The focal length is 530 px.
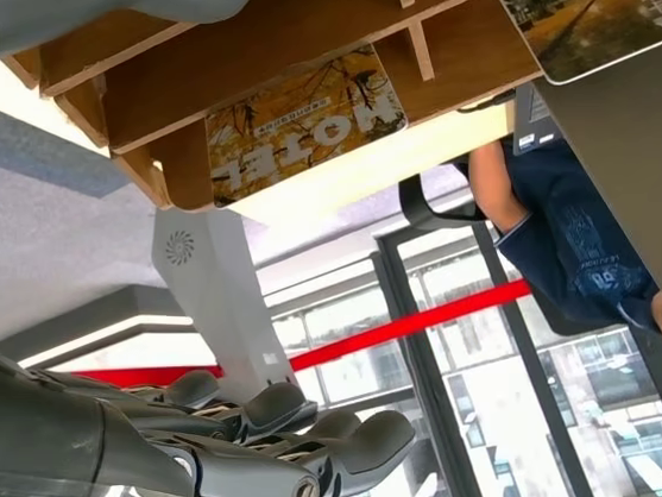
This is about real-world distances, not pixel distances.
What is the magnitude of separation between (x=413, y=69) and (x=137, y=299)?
3.44 metres

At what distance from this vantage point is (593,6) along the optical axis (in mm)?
138

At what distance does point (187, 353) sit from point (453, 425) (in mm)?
1791

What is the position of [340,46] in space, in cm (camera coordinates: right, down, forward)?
(0.2, -5.7, 15.3)

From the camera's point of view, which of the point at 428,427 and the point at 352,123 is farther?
the point at 428,427

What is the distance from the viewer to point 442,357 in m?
3.60

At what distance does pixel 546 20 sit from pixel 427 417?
142.00 inches

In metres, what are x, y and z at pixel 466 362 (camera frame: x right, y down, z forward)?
(0.875, 0.746, 3.580)

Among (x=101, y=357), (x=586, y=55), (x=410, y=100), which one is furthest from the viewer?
(x=101, y=357)

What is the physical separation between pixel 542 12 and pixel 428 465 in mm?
3684

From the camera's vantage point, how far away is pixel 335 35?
0.15m

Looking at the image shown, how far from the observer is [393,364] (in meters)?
3.61

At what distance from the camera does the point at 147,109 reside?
165 millimetres

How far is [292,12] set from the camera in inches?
6.26

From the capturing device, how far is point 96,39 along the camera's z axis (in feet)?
0.47

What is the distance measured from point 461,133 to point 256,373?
3.044ft

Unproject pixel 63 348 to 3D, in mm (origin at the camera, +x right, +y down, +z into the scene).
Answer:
(-1766, 665, 3307)

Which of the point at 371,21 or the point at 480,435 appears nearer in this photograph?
the point at 371,21

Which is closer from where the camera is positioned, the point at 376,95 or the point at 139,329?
the point at 376,95

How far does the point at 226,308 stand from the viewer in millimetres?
1393

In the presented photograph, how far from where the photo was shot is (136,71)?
16.9 cm

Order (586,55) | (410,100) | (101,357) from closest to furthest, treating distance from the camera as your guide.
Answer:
1. (586,55)
2. (410,100)
3. (101,357)

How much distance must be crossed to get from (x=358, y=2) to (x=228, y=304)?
50.72 inches
